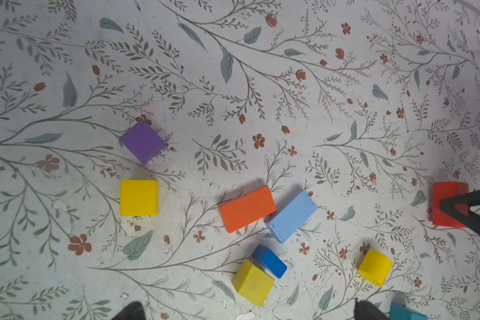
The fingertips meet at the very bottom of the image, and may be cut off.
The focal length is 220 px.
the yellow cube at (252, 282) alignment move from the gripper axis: Right by 0.1 centimeters and down by 9.2 centimeters
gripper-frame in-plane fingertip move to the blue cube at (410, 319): Right by 20.2 centimeters and down by 17.6 centimeters
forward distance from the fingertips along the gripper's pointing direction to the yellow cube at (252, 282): 9.8 centimeters
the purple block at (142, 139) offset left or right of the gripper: Left by 10.5 centimeters
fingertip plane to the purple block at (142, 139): 15.4 centimeters
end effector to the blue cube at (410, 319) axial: 11.6 centimeters
